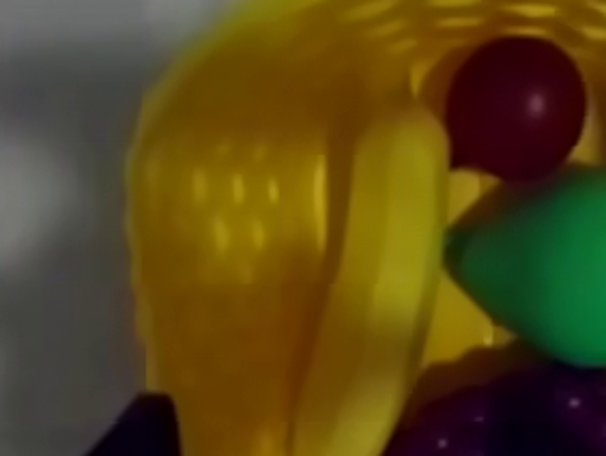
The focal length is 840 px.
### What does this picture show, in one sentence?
A yellow basket holds a yellow banana, a round dark red item, a green item with a pointed end and something dark purple.

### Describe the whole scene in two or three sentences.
A blurry close-up looks into a yellow basket with toy-like fruit inside. A banana lies beside a shiny dark red ball and a green object with a pointed end, with a dark purple item at the bottom. The surface outside the basket is grey, and a dark shape pokes in at the lower left.

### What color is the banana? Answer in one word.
Yellow

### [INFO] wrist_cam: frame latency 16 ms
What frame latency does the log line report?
16 ms

